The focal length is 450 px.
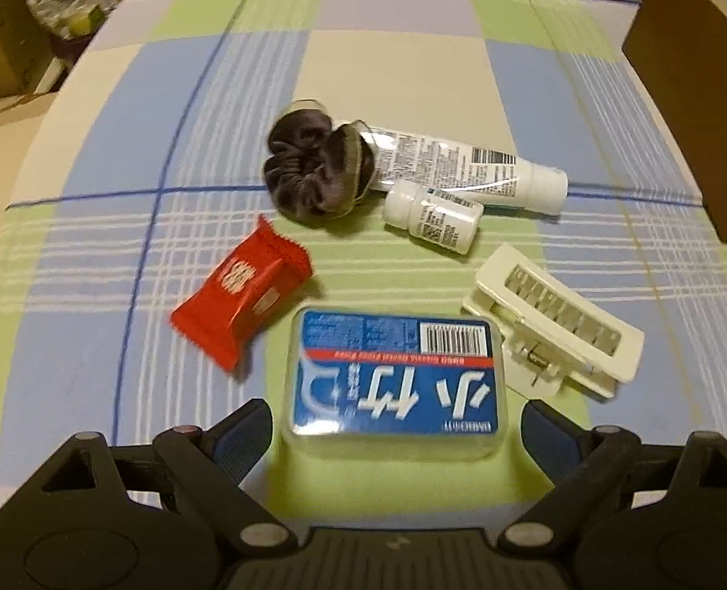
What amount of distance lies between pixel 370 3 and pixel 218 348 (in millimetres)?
334

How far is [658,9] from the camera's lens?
11.01 inches

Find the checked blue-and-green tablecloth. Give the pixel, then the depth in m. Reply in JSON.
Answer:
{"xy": [408, 63], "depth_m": 0.306}

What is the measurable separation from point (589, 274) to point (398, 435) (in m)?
0.147

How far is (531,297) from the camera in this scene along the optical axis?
0.629 feet

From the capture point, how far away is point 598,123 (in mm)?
293

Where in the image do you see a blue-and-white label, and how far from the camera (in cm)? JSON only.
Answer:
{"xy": [398, 383], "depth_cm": 16.2}

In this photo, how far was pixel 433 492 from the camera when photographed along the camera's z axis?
173 mm

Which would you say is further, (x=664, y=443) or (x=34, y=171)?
(x=34, y=171)

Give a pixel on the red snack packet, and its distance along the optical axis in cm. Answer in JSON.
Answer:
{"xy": [242, 300], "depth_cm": 18.6}

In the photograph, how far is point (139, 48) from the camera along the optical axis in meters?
0.310

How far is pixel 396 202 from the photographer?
220 mm

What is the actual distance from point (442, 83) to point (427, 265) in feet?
0.507

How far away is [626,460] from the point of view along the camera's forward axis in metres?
0.077

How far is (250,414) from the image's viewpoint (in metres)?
0.125

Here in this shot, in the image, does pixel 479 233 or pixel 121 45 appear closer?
pixel 479 233

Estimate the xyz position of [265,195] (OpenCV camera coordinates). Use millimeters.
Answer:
(-54, -54, 243)

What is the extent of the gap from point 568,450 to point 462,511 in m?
0.084

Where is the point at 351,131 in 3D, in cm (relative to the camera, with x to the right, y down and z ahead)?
(-0.6, -7.7, 20.6)

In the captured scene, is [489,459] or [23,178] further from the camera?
[23,178]
